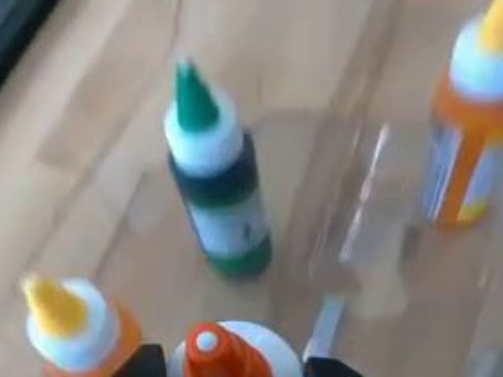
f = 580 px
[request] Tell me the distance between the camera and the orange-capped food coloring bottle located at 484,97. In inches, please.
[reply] 8.0 in.
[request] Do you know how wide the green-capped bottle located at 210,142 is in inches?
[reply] 1.2 in.
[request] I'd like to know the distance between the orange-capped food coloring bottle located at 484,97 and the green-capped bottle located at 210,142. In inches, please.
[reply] 3.8 in.
